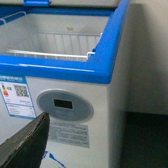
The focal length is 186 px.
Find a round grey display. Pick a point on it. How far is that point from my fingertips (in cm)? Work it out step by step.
Where the fingertips would meet: at (123, 119), depth ≈ 10.0 cm
Round grey display: at (64, 105), depth ≈ 35.7 cm
Ahead = object depth - fingertip depth = 35.7 - 10.0 = 25.7 cm
Right of the fingertips ≈ -9.3 cm
Down from the fingertips ≈ 3.0 cm
Distance = √(ahead² + right² + down²) = √(25.7² + (-9.3)² + 3.0²) = 27.5 cm
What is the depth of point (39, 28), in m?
0.896
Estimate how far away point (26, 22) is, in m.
0.848
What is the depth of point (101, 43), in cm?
37.3
